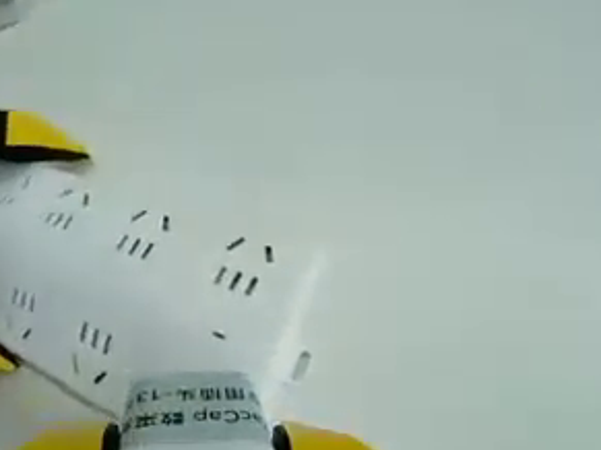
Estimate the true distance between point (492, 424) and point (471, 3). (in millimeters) 217 mm
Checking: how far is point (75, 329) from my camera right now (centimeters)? 16.4 cm
